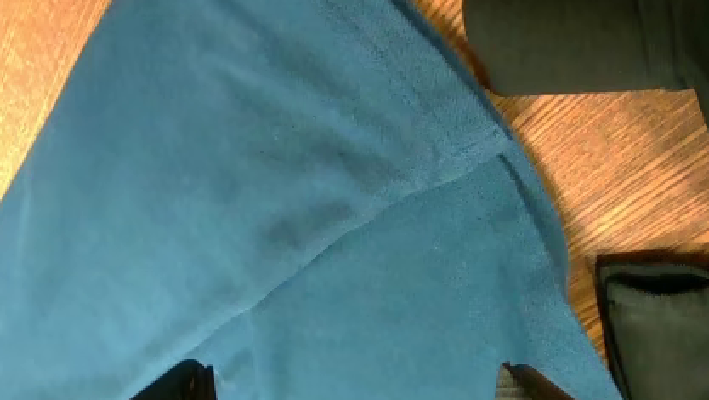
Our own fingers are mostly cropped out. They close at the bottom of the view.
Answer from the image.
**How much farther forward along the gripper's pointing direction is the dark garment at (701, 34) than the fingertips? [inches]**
3.9 inches.

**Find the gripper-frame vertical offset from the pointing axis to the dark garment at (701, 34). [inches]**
Up by 1.7 inches.

